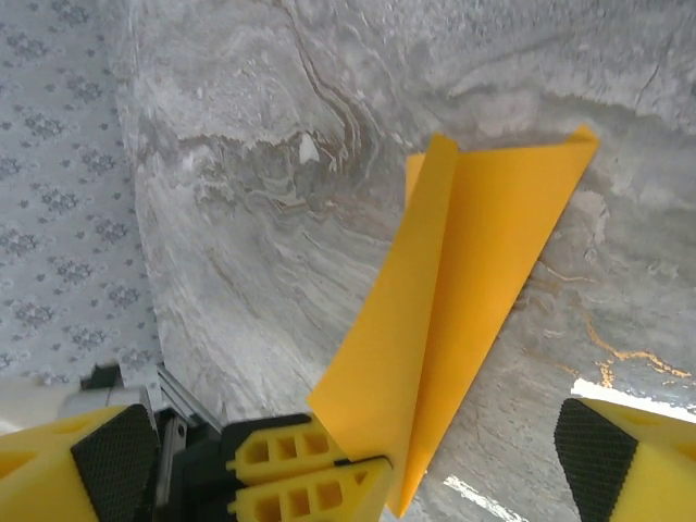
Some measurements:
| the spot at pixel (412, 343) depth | 6 inches |
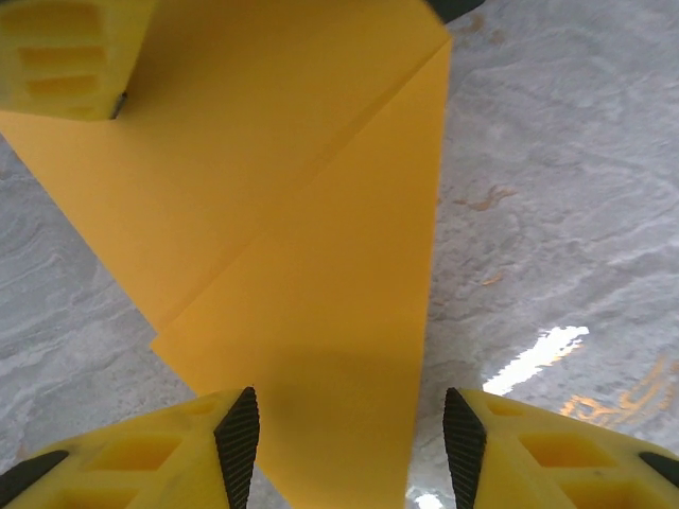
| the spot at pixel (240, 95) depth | 4 inches |
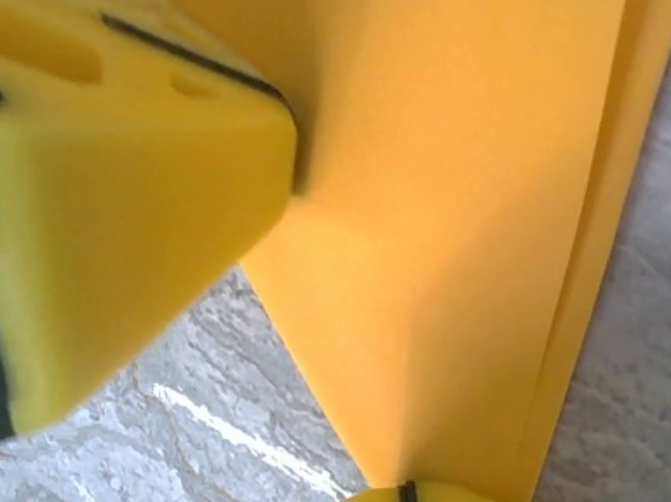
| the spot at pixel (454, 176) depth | 3 inches |
